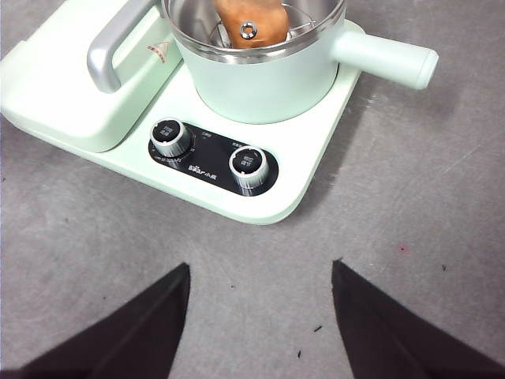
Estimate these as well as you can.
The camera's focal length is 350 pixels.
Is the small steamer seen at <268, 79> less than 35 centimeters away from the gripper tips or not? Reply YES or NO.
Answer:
YES
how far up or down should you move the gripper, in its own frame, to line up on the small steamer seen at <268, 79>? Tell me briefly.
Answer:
Move 5.0 centimeters up.
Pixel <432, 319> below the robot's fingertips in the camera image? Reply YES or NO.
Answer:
YES.
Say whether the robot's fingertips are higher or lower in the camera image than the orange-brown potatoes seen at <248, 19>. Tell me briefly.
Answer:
The robot's fingertips are lower in the camera image.
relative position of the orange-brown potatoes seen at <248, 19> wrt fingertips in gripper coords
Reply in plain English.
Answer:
To get to the orange-brown potatoes seen at <248, 19>: 0.9 centimeters left, 9.6 centimeters up and 23.0 centimeters forward.
